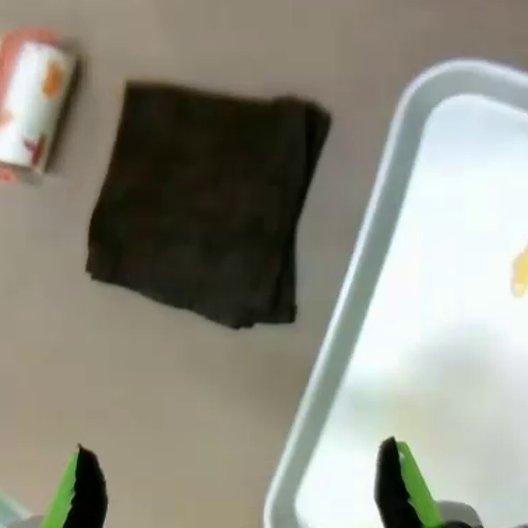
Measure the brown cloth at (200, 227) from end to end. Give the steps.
Real size ≈ 15.5 cm
Edges: (186, 307), (224, 95)
Size in pixels = √((224 − 186)² + (307 − 95)²) = 215 px
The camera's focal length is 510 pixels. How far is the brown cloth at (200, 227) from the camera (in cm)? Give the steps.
Depth = focal length × real size / size in pixels = 510 × 15.5 / 215 = 36.8 cm
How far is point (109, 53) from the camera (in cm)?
39.6
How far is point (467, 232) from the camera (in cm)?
29.0
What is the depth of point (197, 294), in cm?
35.7
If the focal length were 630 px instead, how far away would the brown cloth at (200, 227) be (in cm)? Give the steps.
Depth = focal length × real size / size in pixels = 630 × 15.5 / 215 = 45.4 cm
